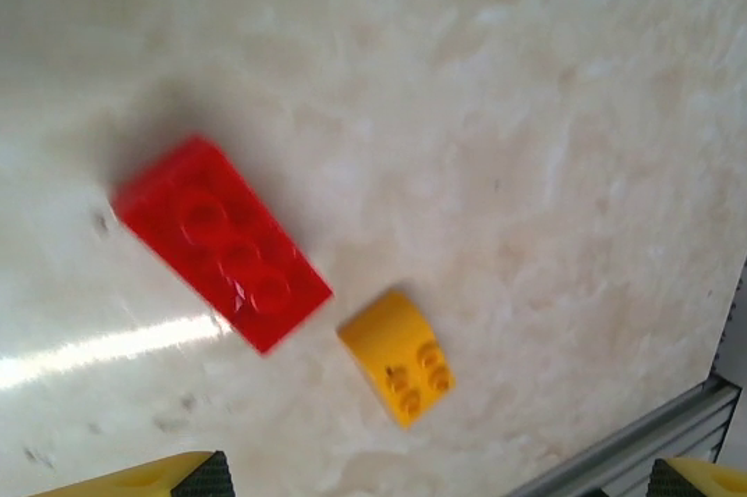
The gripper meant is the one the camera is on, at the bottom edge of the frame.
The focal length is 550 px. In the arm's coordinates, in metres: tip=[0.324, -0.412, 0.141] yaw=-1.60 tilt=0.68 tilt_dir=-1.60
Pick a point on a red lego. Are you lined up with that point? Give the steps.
Red lego: pixel (222, 242)
Going straight down, the gripper lands at: (231, 281)
Error right in the image ≈ 0.000 m
Error up in the image ≈ 0.012 m
Image right, in the arm's axes = (cos(yaw), sin(yaw)) = (cos(-1.60), sin(-1.60)) = (-0.029, -1.000)
Image up, in the arm's axes = (-sin(yaw), cos(yaw)) = (1.000, -0.029)
Move = error right × image right + error up × image up = 0.000 × (-0.029, -1.000) + 0.012 × (1.000, -0.029) = (0.012, 0.000) m
Target = tip + move = (0.324, -0.412) + (0.012, 0.000) = (0.336, -0.412) m
Length of the move = √(0.012² + 0.000²) = 0.012 m
Lined up (within 0.02 m)? 0.012 < 0.02, so yes
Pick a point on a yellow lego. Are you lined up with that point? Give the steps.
Yellow lego: pixel (397, 355)
Going straight down, the gripper lands at: (231, 281)
Error right in the image ≈ 0.061 m
Error up in the image ≈ -0.052 m
Image right, in the arm's axes = (cos(yaw), sin(yaw)) = (cos(-1.60), sin(-1.60)) = (-0.029, -1.000)
Image up, in the arm's axes = (-sin(yaw), cos(yaw)) = (1.000, -0.029)
Move = error right × image right + error up × image up = 0.061 × (-0.029, -1.000) + (-0.052) × (1.000, -0.029) = (-0.054, -0.059) m
Target = tip + move = (0.324, -0.412) + (-0.054, -0.059) = (0.270, -0.471) m
Length of the move = √((-0.054)² + (-0.059)²) = 0.080 m
Lined up (within 0.02 m)? 0.080 ≥ 0.02, so no
